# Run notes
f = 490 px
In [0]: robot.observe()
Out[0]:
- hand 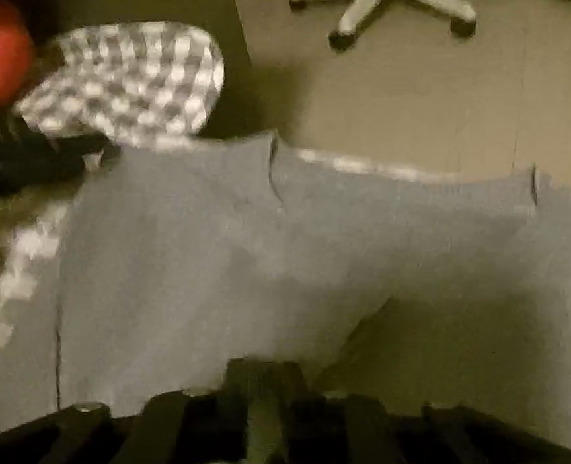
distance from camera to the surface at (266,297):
22.5 centimetres
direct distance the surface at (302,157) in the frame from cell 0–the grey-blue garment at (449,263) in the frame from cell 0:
12.2 centimetres
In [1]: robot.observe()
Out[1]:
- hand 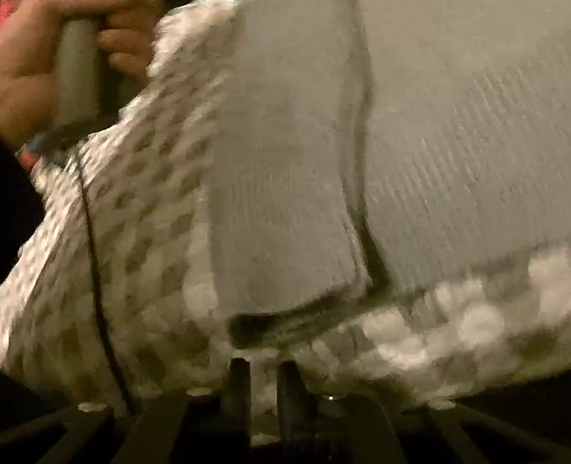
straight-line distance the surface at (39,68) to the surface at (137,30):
6.7 centimetres
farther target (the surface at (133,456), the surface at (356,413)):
The surface at (356,413)
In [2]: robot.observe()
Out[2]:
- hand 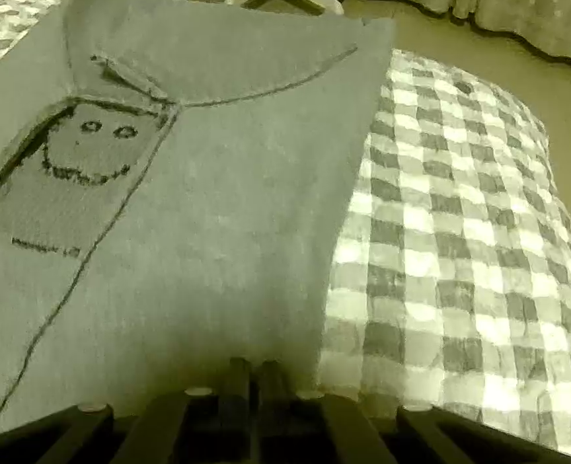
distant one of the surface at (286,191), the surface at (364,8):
The surface at (364,8)
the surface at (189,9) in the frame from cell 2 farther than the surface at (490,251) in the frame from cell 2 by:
12.9 centimetres
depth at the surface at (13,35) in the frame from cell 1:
25.2 centimetres
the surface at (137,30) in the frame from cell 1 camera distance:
28.5 centimetres
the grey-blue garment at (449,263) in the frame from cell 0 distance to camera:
21.7 centimetres
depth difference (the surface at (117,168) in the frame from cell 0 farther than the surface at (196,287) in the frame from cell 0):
7.2 centimetres
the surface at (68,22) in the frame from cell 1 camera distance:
26.8 centimetres
